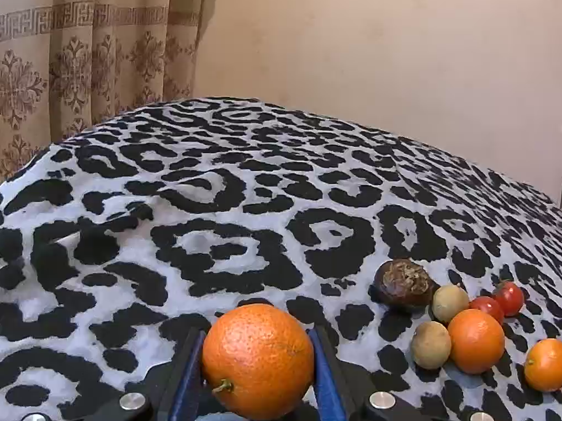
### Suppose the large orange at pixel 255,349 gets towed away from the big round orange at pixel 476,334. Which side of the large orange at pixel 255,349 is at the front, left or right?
left

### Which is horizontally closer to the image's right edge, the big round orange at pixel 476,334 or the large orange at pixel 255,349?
the big round orange

